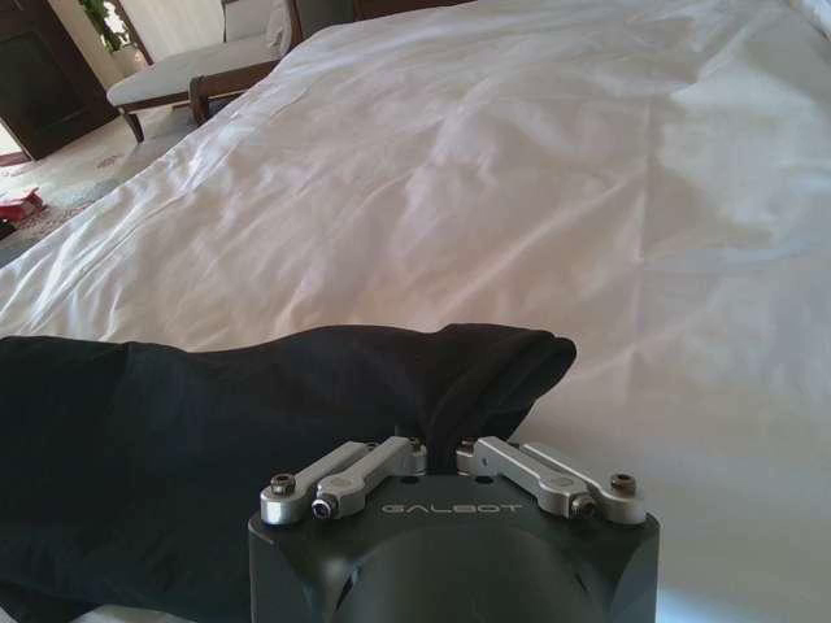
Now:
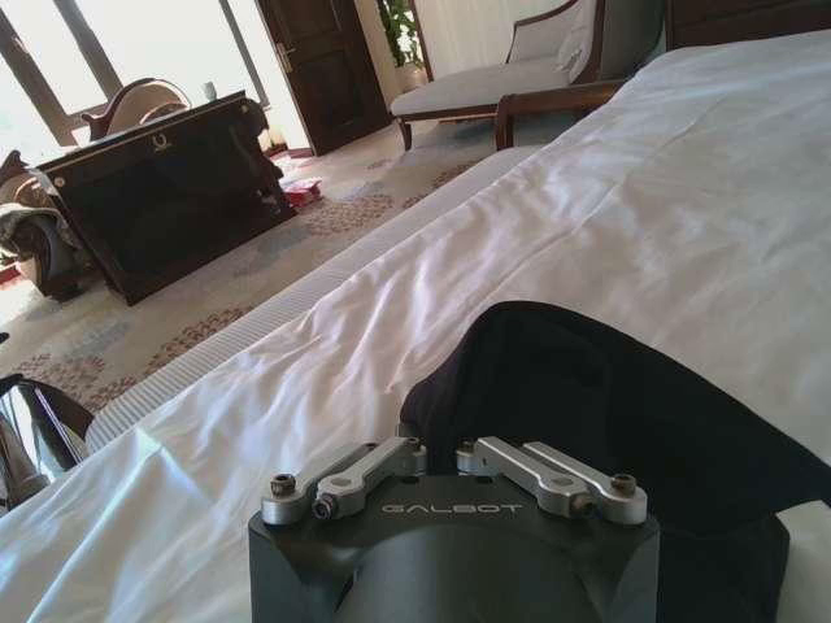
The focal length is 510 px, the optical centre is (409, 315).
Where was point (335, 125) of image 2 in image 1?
[48, 123]
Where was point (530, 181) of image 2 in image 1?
[179, 159]
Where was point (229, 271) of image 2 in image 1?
out of view
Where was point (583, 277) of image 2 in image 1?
[178, 232]
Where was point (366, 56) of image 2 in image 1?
[68, 40]
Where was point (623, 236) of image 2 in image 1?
[220, 194]
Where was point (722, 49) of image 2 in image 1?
[346, 28]
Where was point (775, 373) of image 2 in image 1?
[271, 270]
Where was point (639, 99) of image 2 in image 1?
[281, 75]
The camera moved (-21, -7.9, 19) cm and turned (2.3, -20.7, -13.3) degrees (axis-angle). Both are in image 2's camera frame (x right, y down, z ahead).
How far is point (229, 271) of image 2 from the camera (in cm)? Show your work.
In image 1: out of view, so can't triangulate
Depth by eye ≈ 282.9 cm
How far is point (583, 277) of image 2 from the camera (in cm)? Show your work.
In image 1: (178, 232)
Lens distortion: small
Without the rotation = (178, 232) rotated by (-2.3, 20.7, 13.3) degrees = (396, 233)
Shift in x = 396 - 583 = -187 px
Pixels from centre = 396 - 409 = -13 px
Depth = (focal length × move right - pixels from centre × move ahead) / shift = (510 × (-21) - (-13) × 19) / (-187) = (-10710 - (-247)) / (-187) = -10463 / (-187) = 56.0 cm
